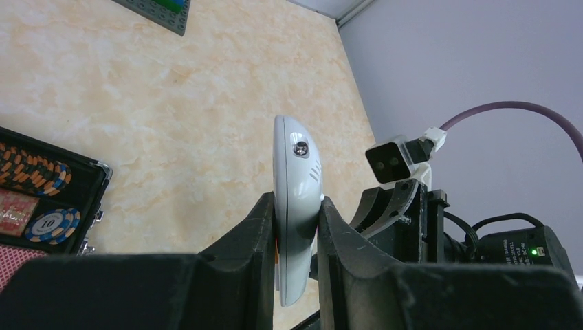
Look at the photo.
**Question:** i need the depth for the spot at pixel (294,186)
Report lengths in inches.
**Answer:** About 4.4 in.

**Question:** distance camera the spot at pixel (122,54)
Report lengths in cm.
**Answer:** About 43.3 cm.

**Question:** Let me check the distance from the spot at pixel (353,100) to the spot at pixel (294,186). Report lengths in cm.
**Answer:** About 76.9 cm.

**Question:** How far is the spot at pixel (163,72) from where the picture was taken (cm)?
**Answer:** About 47.0 cm.

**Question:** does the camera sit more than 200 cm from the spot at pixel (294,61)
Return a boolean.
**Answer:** False

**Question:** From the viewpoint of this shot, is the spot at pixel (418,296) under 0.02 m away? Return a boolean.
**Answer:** False

